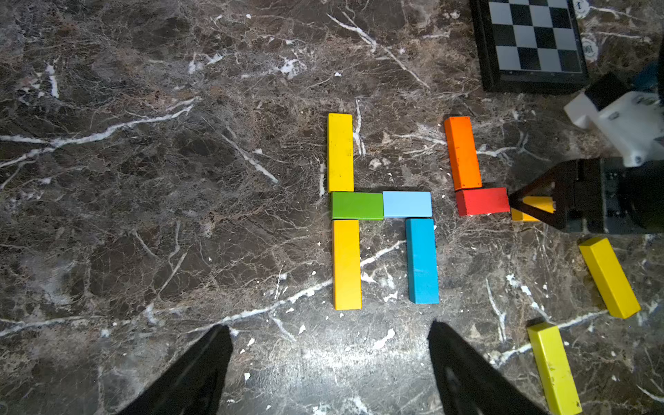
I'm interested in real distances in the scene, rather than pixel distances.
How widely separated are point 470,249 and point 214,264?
1.005 feet

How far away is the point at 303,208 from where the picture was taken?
0.276 m

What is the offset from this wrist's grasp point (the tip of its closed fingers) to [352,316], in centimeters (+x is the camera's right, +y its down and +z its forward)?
(2.9, 7.2, 16.8)

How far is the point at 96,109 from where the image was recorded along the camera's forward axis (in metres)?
0.264

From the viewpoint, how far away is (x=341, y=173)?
0.895 ft

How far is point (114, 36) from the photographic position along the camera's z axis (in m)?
0.279

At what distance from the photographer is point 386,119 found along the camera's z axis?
0.307 metres

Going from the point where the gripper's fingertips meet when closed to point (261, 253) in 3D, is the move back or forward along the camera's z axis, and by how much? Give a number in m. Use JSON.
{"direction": "forward", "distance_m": 0.167}

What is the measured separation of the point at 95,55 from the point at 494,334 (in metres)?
0.569

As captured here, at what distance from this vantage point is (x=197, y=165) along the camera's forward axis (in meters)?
0.268

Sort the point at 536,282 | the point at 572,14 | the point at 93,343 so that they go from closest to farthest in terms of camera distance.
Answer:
the point at 93,343 < the point at 536,282 < the point at 572,14

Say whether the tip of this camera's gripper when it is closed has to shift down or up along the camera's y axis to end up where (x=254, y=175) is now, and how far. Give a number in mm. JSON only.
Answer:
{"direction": "up", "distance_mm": 79}

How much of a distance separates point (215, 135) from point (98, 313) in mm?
208

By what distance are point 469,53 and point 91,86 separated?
49.2 cm

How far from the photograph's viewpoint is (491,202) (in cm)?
29.0

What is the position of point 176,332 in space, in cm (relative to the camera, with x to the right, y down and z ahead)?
(-15.5, 12.7, 24.0)

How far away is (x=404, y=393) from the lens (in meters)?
0.258

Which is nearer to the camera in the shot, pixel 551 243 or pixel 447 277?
pixel 447 277

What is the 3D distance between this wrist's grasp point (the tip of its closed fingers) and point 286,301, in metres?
0.176

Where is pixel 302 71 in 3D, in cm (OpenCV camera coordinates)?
(-3.0, -15.7, 30.2)

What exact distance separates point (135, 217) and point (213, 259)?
0.310 feet

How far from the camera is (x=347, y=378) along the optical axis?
0.831ft

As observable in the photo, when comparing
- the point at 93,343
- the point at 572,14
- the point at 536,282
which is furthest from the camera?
the point at 572,14

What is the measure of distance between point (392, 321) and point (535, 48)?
0.391 m

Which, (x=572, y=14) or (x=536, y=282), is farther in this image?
(x=572, y=14)

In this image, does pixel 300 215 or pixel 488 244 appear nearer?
pixel 300 215

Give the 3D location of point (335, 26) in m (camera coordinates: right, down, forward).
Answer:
(0.013, -0.225, 0.319)
